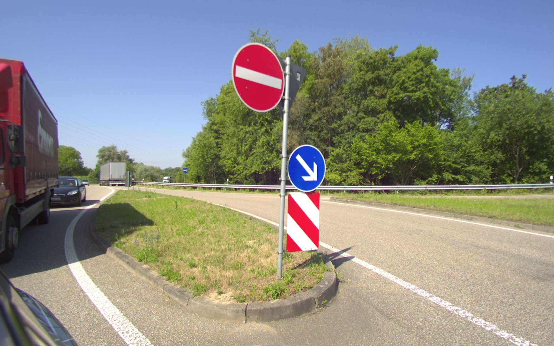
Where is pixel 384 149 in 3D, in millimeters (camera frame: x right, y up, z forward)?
(11230, 2240, 28915)

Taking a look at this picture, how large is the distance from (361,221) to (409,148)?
2141 cm

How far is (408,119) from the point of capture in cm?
3191

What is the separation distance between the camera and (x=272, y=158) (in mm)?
30796

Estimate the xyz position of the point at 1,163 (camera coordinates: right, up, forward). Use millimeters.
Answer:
(-4672, 149, 4967)

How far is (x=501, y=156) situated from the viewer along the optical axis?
1031 inches

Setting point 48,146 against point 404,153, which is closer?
point 48,146

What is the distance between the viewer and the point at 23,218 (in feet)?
20.0

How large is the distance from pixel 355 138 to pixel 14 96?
2997 cm

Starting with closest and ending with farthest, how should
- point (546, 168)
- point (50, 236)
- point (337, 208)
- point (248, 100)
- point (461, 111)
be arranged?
point (248, 100) < point (50, 236) < point (337, 208) < point (546, 168) < point (461, 111)

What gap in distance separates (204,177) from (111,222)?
35.7 meters

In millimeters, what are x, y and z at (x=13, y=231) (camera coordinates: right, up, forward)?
(-4596, -1029, 5099)

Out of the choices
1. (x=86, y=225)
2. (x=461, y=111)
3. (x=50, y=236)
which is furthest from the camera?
(x=461, y=111)

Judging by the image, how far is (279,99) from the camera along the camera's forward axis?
3.65 metres

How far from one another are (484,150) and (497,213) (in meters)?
29.0

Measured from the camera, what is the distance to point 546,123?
951 inches

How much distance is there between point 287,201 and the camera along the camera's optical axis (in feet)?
51.5

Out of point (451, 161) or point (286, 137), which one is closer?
point (451, 161)

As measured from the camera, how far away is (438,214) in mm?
10094

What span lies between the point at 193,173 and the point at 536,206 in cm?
3645

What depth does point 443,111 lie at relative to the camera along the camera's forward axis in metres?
38.3

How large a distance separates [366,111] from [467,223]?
108 feet

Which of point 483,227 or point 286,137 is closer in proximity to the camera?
point 483,227
